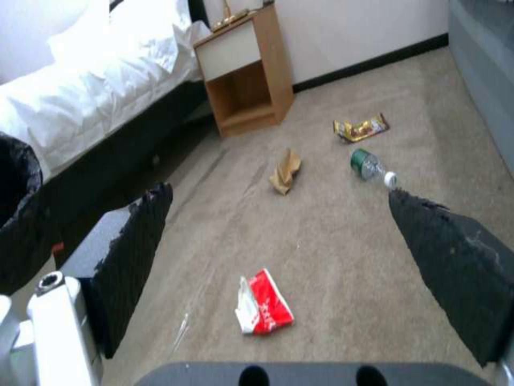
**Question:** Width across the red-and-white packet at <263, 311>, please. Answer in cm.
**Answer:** 11 centimeters

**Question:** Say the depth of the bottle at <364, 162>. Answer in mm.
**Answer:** 771 millimeters

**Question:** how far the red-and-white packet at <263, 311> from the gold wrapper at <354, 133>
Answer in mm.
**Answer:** 677 millimeters

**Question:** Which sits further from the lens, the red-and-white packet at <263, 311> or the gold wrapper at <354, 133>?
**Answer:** the gold wrapper

